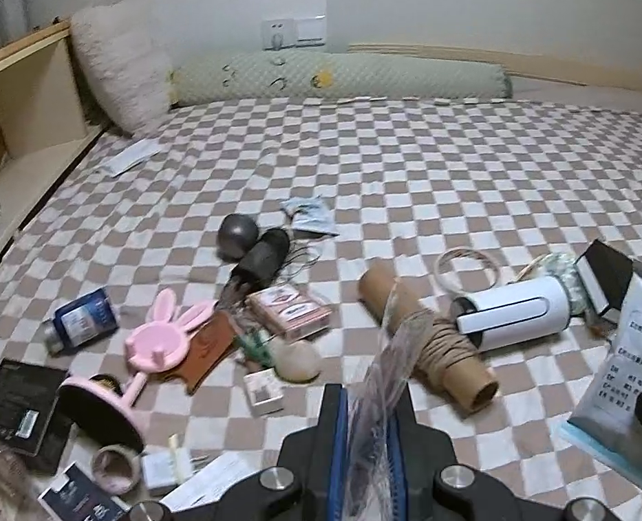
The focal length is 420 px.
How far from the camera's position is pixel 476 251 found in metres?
0.547

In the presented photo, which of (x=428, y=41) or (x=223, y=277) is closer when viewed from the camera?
(x=223, y=277)

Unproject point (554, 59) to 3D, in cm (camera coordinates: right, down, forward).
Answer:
(69.2, -63.4, 104.8)

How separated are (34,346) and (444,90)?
40.17 inches

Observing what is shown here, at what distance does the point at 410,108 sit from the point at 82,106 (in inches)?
30.67

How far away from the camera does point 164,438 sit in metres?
0.367

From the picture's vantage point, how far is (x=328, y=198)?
0.668 metres

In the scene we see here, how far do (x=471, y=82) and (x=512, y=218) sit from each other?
568 mm

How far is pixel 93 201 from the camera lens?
673mm

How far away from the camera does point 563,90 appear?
1.051 metres

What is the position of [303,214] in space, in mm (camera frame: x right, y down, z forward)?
(-25, -66, 602)

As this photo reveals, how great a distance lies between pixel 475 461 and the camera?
0.330m

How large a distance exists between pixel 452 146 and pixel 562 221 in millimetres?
292

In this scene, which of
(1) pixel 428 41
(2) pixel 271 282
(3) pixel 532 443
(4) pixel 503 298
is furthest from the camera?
(1) pixel 428 41

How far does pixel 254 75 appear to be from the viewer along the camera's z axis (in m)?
0.984

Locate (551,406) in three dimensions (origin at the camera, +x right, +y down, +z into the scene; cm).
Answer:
(22.9, 14.5, 36.0)

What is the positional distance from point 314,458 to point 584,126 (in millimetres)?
1111

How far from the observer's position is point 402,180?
0.699 meters

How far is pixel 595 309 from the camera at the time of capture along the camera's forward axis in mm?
415

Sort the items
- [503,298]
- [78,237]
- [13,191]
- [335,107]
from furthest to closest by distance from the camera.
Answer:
1. [335,107]
2. [13,191]
3. [78,237]
4. [503,298]

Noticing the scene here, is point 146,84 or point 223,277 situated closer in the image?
point 223,277

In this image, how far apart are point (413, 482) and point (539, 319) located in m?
0.385
